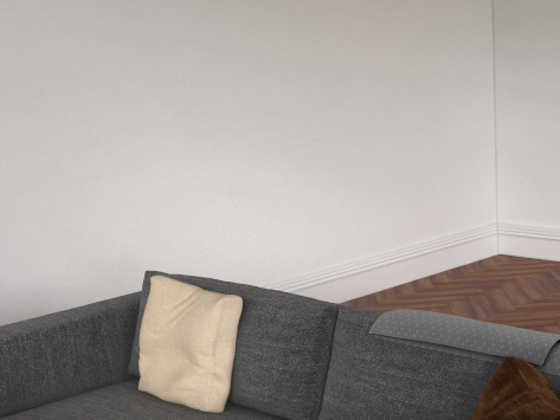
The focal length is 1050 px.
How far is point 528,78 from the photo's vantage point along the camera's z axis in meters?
7.57

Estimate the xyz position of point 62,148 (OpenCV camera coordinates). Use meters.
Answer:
(-1.07, -0.30, 5.43)

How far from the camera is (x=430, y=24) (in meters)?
7.26

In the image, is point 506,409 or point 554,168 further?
point 554,168

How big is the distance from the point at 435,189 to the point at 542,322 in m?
1.69

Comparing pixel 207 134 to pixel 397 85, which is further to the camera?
pixel 397 85

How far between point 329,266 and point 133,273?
58.8 inches

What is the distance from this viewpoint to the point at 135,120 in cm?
571

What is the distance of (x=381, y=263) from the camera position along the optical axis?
708 centimetres

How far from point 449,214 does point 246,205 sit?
1920 millimetres

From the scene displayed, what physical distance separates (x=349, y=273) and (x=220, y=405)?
3.15 metres

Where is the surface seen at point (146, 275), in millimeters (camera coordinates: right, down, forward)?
(-548, 272, 4415)

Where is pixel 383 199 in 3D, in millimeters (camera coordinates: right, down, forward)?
(691, -72, 7064)

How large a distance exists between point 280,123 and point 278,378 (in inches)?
115

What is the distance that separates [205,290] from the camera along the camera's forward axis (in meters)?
3.96

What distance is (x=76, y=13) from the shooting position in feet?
17.9

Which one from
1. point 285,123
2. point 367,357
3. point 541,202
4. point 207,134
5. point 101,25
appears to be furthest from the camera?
point 541,202

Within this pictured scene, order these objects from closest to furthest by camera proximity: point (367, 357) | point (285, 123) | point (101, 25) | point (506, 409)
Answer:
point (506, 409), point (367, 357), point (101, 25), point (285, 123)

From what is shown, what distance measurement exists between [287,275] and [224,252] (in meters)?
0.53

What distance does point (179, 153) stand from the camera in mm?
5912

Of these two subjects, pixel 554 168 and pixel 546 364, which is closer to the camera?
pixel 546 364

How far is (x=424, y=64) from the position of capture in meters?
7.25

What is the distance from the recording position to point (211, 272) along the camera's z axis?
611cm
